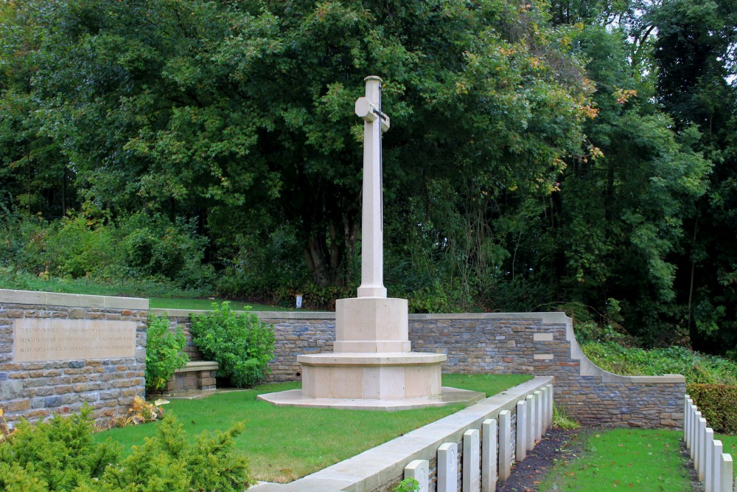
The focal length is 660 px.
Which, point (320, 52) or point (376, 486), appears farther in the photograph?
point (320, 52)

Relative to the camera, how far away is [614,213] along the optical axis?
20172mm

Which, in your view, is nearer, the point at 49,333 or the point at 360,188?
the point at 49,333

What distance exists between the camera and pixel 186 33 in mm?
15414

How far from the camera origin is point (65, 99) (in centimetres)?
1686

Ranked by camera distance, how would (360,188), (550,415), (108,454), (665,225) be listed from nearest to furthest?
(108,454) < (550,415) < (360,188) < (665,225)

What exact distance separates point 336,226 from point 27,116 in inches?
512

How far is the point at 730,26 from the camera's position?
2139 cm

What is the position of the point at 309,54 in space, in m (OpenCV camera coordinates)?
(-1.21, -3.96, 13.62)

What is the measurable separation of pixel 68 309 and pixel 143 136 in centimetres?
887

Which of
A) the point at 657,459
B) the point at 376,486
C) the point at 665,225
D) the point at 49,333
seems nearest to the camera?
the point at 376,486

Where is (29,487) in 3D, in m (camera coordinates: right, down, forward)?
(-1.46, 1.04, 2.84)

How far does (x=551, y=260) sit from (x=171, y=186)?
13345 millimetres

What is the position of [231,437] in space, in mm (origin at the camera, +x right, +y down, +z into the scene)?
(-766, 1069, 3676)

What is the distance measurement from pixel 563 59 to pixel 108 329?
42.8ft

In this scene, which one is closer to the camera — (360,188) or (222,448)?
(222,448)

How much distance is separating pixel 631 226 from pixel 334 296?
31.4ft

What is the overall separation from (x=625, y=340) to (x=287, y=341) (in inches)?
402

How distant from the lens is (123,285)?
56.5 feet

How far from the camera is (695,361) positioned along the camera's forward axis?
52.1 ft

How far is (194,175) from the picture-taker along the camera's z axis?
46.5 feet

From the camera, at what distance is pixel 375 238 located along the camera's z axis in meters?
9.82

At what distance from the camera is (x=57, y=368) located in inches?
258
